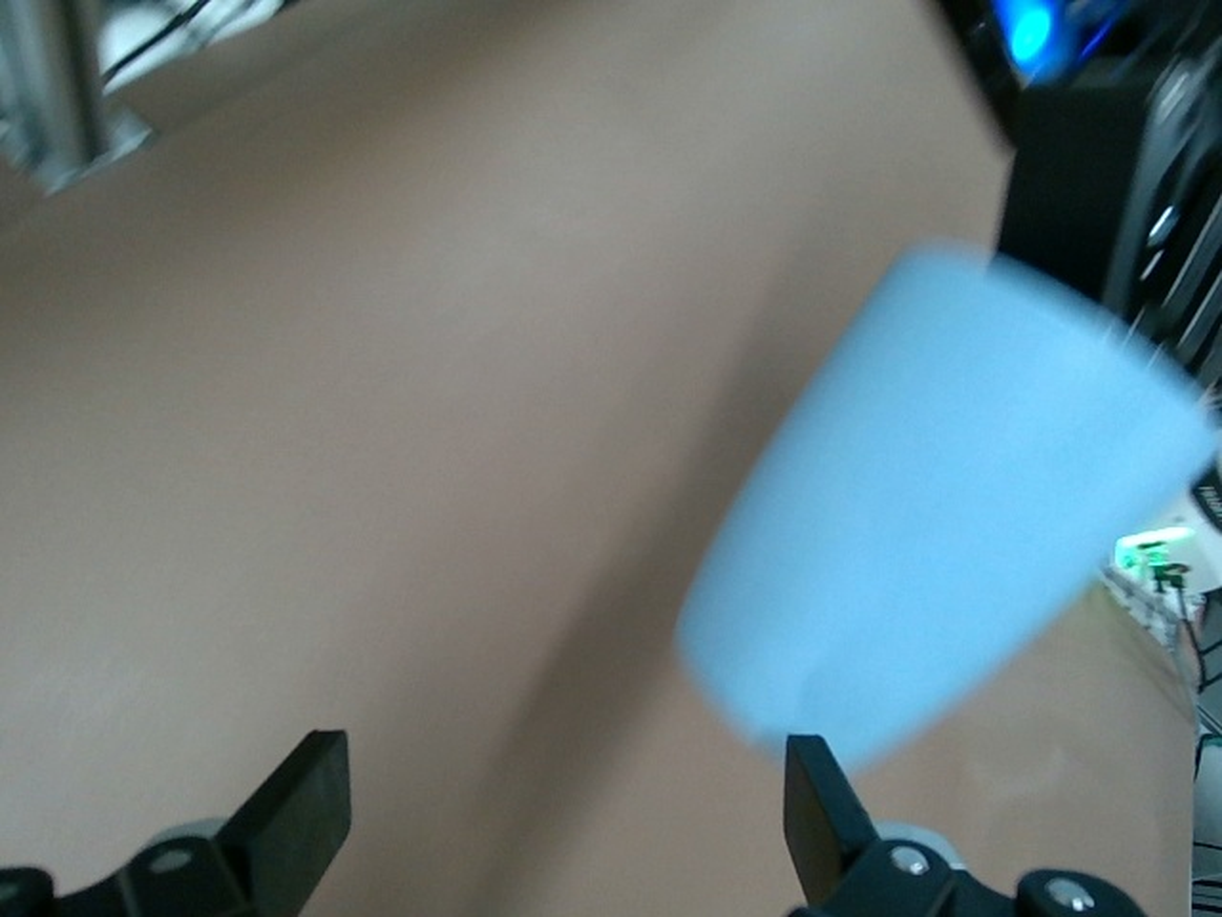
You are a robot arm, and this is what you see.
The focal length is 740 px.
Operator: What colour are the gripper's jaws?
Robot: The gripper's jaws are black.
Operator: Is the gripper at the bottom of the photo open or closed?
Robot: The gripper is open, with its two jaws apart.
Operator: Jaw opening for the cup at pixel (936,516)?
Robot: approximately 8.8 cm
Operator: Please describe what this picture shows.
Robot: The picture shows a tilted view of a plain tan surface with a light blue, cup-shaped object on the right, two black gripper jaws at the bottom, and dark equipment with a glowing blue light at the upper right.
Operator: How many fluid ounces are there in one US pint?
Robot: 16 US fluid ounces
